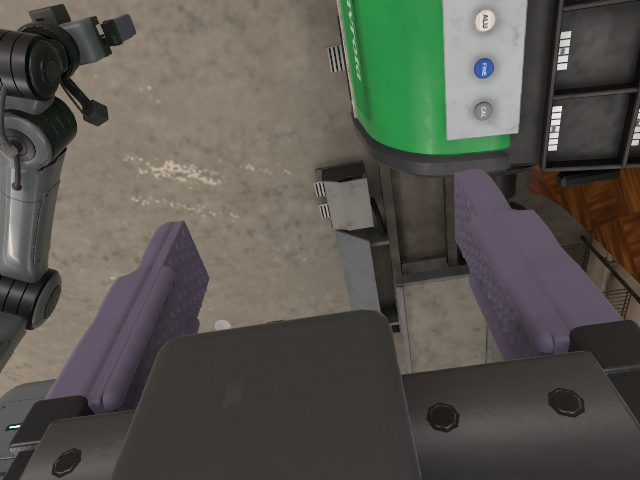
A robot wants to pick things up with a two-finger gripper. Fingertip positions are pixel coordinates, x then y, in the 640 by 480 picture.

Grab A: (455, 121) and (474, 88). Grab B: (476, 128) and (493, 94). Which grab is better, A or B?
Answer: B

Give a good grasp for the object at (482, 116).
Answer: [[467, 117], [499, 103]]

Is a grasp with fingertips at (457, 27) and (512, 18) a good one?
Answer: Yes

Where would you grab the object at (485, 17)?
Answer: [[468, 33], [501, 7]]

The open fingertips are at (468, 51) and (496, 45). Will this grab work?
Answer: No

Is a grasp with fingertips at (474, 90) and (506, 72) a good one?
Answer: No

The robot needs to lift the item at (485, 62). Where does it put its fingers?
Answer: [[468, 77], [500, 59]]

